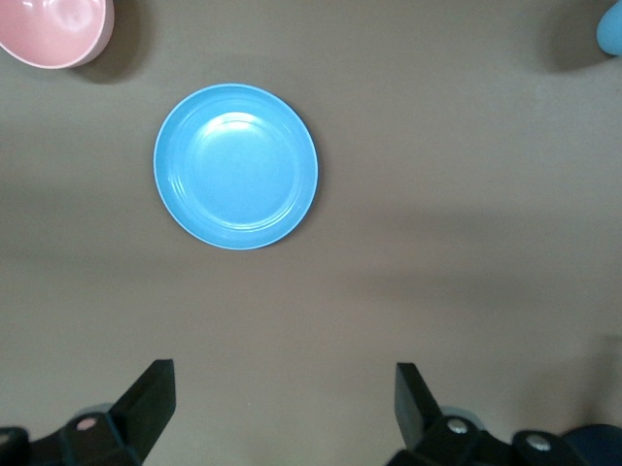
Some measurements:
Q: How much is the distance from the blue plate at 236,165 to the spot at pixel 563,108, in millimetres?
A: 402 mm
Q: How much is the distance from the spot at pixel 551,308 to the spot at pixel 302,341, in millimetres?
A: 348 mm
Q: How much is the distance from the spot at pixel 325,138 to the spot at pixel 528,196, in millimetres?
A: 268 mm
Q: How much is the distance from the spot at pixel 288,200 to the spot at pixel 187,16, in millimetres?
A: 243 mm
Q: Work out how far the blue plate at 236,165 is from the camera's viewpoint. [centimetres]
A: 47.3 cm
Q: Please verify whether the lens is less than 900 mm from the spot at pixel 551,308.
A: Yes
